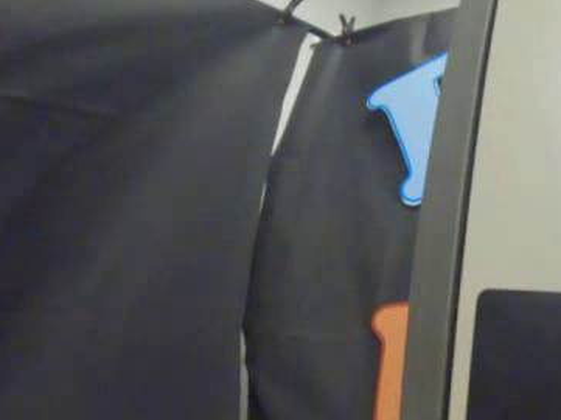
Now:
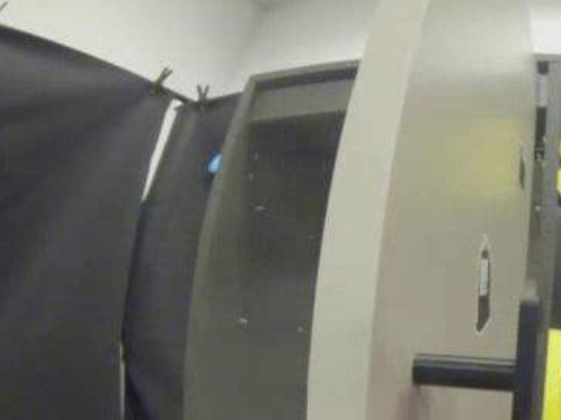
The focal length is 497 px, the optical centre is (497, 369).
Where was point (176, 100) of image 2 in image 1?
[311, 34]
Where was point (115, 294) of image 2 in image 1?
[236, 271]
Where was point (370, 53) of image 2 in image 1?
moved
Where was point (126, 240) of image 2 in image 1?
[251, 203]
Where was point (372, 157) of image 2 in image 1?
moved
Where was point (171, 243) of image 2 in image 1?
[313, 206]
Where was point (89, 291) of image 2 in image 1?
[200, 267]
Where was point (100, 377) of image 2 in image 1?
[213, 376]
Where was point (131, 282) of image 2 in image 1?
[258, 255]
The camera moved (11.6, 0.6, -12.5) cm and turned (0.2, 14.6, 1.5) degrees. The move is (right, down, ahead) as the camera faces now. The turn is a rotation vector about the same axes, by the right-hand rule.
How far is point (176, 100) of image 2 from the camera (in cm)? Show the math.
In image 1: (311, 34)
Lens distortion: too large to triangulate
Depth by eye ≈ 44.5 cm
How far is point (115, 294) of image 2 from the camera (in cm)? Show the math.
In image 1: (236, 271)
Lens distortion: too large to triangulate
Depth by eye ≈ 47.0 cm
